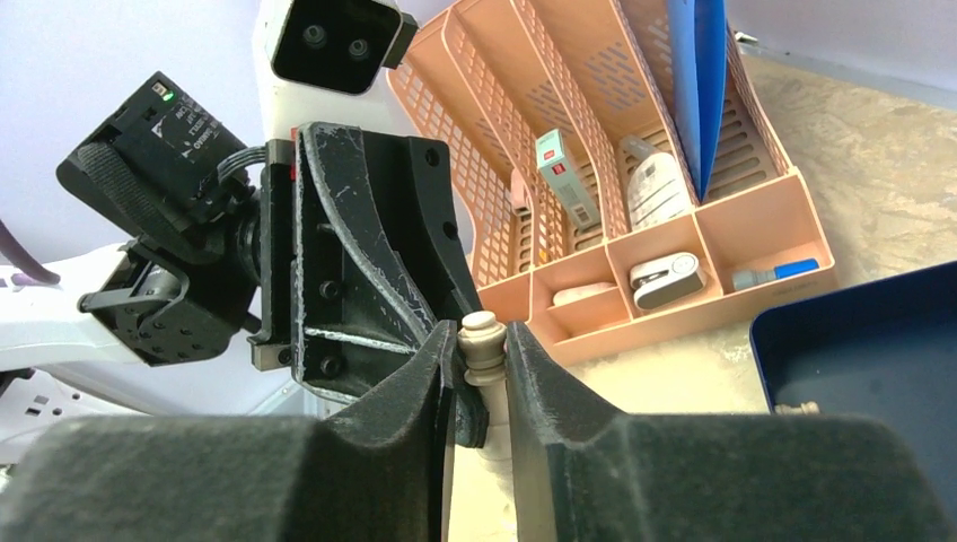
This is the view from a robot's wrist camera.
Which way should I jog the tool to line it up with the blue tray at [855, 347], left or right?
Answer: right
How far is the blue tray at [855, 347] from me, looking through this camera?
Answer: 36.4 cm
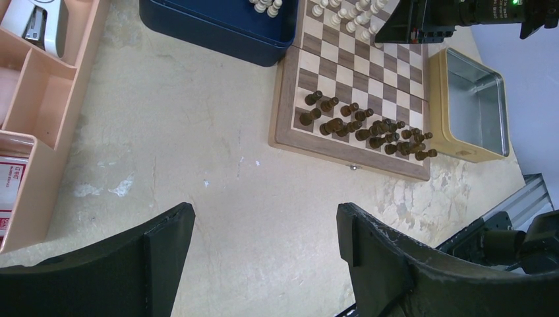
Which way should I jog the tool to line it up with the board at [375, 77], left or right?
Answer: right
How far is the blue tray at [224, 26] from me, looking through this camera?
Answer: 32.6 cm
